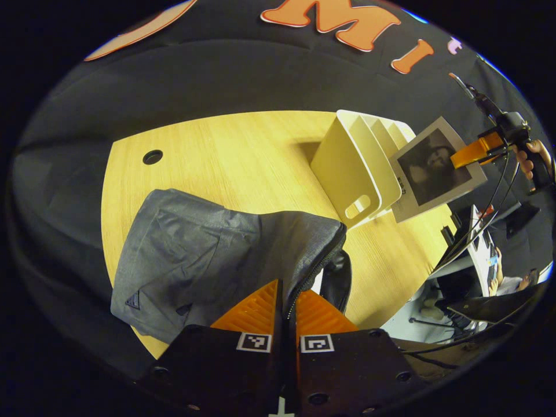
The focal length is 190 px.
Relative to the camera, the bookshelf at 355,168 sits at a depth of 33.1 cm.
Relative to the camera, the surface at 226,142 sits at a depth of 45.5 cm.
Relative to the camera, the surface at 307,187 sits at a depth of 43.8 cm.
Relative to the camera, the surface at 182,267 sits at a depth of 25.7 cm.
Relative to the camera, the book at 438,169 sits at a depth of 24.3 cm.
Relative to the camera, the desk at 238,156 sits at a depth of 43.9 cm.
